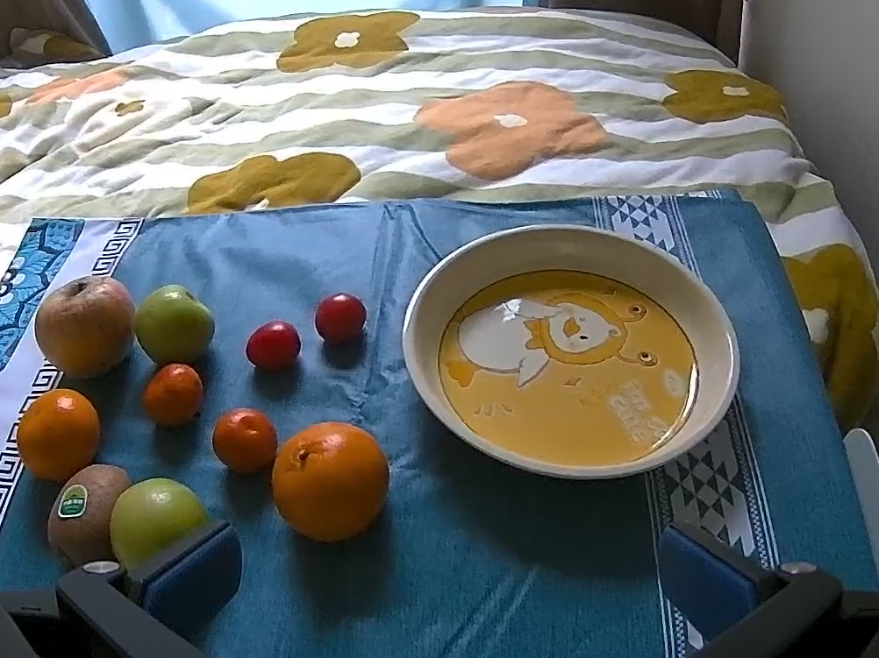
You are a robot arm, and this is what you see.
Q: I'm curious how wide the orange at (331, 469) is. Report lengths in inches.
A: approximately 2.3 inches
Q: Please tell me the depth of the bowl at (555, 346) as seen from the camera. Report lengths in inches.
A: approximately 16.2 inches
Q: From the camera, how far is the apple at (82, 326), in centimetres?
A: approximately 37.8 centimetres
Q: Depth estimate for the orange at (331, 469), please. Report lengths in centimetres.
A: approximately 31.0 centimetres
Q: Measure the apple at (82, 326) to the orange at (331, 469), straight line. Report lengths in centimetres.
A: approximately 20.7 centimetres
